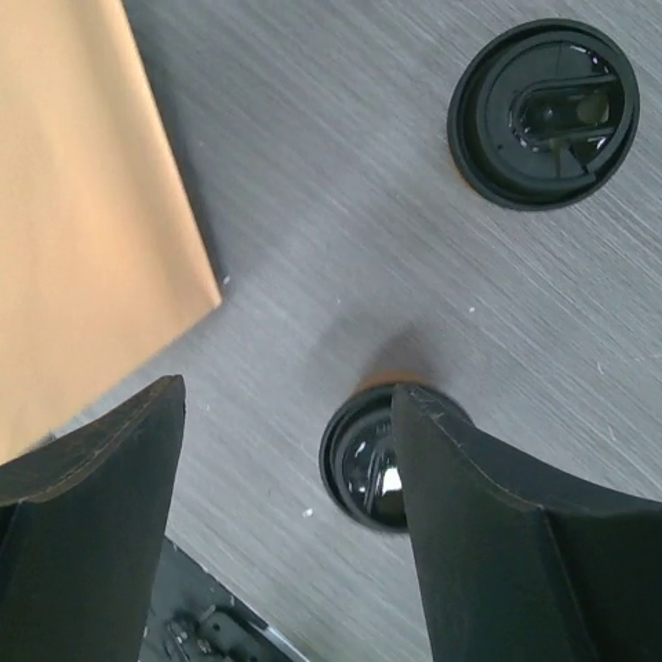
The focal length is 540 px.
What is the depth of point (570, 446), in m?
0.379
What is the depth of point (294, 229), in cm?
37.9
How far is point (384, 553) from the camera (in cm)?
41.1
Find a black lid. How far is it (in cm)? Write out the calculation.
Position in the image: (544, 116)
Edge pixels: (448, 114), (637, 114)
Size in the image = 637 - 448 = 189 px
Physical size ≈ 8.4 cm
Depth = focal length * physical size / size in the image = 540 * 8.4 / 189 = 24.0 cm
